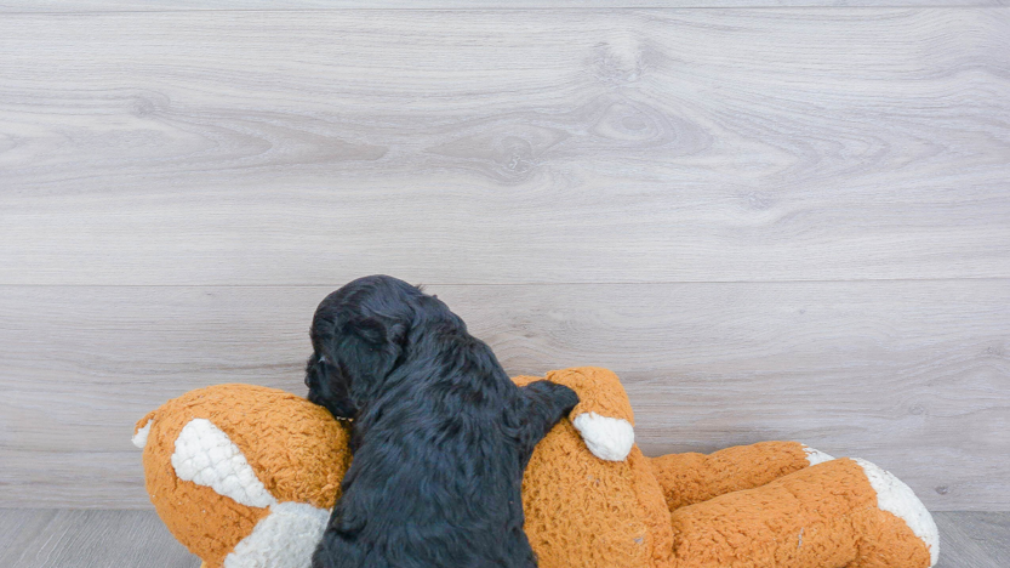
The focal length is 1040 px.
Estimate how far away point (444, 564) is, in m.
0.61
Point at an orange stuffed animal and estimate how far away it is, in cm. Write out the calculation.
Pixel: (575, 513)
Edge pixels: (157, 507), (933, 526)
Apparent size = √((933 − 157)² + (526 − 507)²) = 776 px
Physical size ≈ 51.2 cm
Distance = focal length × physical size ÷ apparent size = 1040 × 51.2 ÷ 776 = 68.6 cm
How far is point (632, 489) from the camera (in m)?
0.70
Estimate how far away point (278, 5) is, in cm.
77.7
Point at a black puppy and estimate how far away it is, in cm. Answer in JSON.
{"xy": [428, 487], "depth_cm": 61.7}
